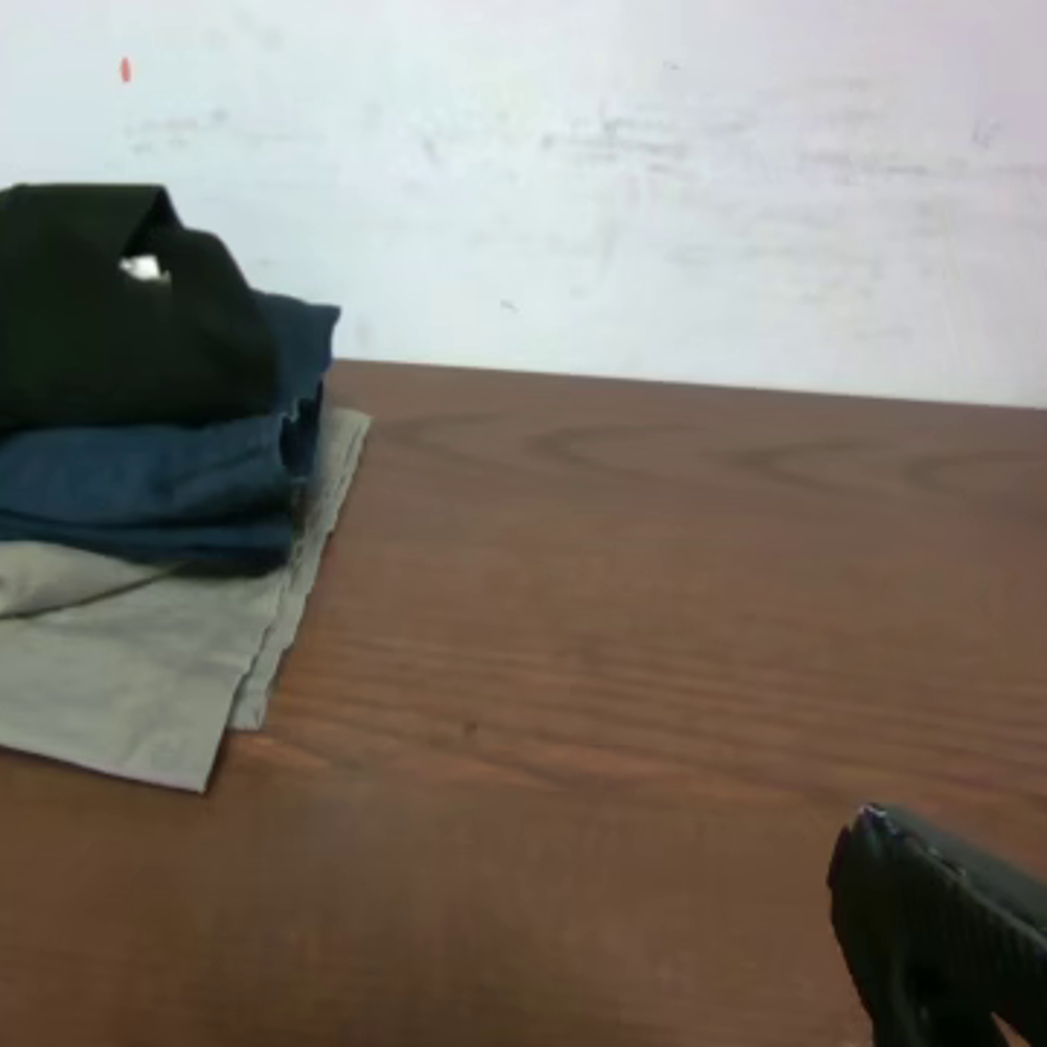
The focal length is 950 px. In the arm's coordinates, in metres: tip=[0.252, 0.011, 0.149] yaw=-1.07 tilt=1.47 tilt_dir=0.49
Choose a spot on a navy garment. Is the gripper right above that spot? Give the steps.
Navy garment: at (135, 492)
Where the gripper would land: below the picture
Error right in the picture ≈ -0.088 m
Error up in the picture ≈ 0.237 m
Picture right, in the arm's axes = (cos(yaw), sin(yaw)) = (cos(-1.07), sin(-1.07)) = (0.480, -0.877)
Picture up, in the arm's axes = (-sin(yaw), cos(yaw)) = (0.877, 0.480)
Move = error right × picture right + error up × picture up = -0.088 × (0.480, -0.877) + 0.237 × (0.877, 0.480) = (0.166, 0.191) m
New position = tip + move = (0.252, 0.011) + (0.166, 0.191) = (0.418, 0.202) m
Distance to move = √(0.166² + 0.191²) = 0.253 m
Lined up (within 0.02 m)? 0.253 ≥ 0.02, so no
